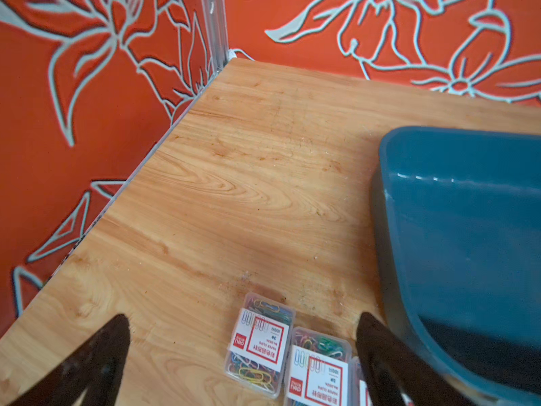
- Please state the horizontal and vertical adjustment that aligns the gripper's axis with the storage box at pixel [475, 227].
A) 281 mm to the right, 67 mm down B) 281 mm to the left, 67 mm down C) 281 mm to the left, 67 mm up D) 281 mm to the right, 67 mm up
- A
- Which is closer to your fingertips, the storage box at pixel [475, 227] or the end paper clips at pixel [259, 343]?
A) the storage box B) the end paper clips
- B
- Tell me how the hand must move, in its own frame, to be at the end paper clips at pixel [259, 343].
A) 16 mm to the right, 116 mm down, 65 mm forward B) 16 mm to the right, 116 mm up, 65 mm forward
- A
